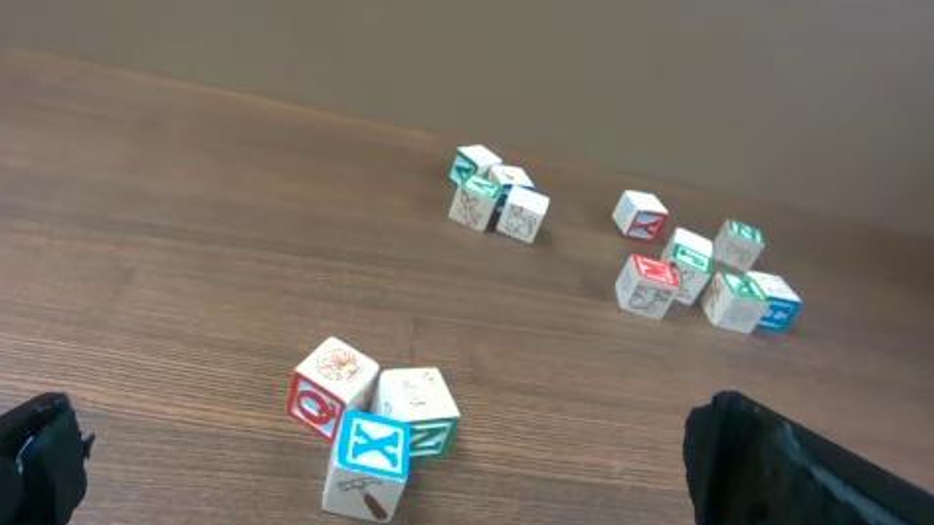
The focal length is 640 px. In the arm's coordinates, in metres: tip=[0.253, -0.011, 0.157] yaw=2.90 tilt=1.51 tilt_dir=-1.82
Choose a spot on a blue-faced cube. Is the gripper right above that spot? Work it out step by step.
Blue-faced cube: pixel (369, 464)
Going straight down, the gripper lands: below the image
Offset right in the image ≈ 0.026 m
Offset up in the image ≈ 0.105 m
Image right, in the arm's axes = (cos(yaw), sin(yaw)) = (cos(2.90), sin(2.90)) = (-0.971, 0.239)
Image up, in the arm's axes = (-sin(yaw), cos(yaw)) = (-0.239, -0.971)
Move = offset right × image right + offset up × image up = 0.026 × (-0.971, 0.239) + 0.105 × (-0.239, -0.971) = (-0.050, -0.096) m
Target = tip + move = (0.253, -0.011) + (-0.050, -0.096) = (0.203, -0.107) m
Length of the move = √((-0.050)² + (-0.096)²) = 0.108 m
Lined up (within 0.02 m)? 0.108 ≥ 0.02, so no
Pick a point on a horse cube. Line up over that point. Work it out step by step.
Horse cube: pixel (335, 377)
Going straight down, the gripper lands: below the image
Offset right in the image ≈ 0.008 m
Offset up in the image ≈ 0.148 m
Image right, in the arm's axes = (cos(yaw), sin(yaw)) = (cos(2.90), sin(2.90)) = (-0.971, 0.239)
Image up, in the arm's axes = (-sin(yaw), cos(yaw)) = (-0.239, -0.971)
Move = offset right × image right + offset up × image up = 0.008 × (-0.971, 0.239) + 0.148 × (-0.239, -0.971) = (-0.043, -0.142) m
Target = tip + move = (0.253, -0.011) + (-0.043, -0.142) = (0.210, -0.153) m
Length of the move = √((-0.043)² + (-0.142)²) = 0.148 m
Lined up to begin with (within 0.02 m)? 0.148 ≥ 0.02, so no
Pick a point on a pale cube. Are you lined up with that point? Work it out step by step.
Pale cube: pixel (646, 286)
Going straight down, the gripper lands: below the image
Offset right in the image ≈ 0.213 m
Offset up in the image ≈ 0.287 m
Image right, in the arm's axes = (cos(yaw), sin(yaw)) = (cos(2.90), sin(2.90)) = (-0.971, 0.239)
Image up, in the arm's axes = (-sin(yaw), cos(yaw)) = (-0.239, -0.971)
Move = offset right × image right + offset up × image up = 0.213 × (-0.971, 0.239) + 0.287 × (-0.239, -0.971) = (-0.275, -0.228) m
Target = tip + move = (0.253, -0.011) + (-0.275, -0.228) = (-0.022, -0.239) m
Length of the move = √((-0.275)² + (-0.228)²) = 0.357 m
Lined up (within 0.02 m)? 0.357 ≥ 0.02, so no
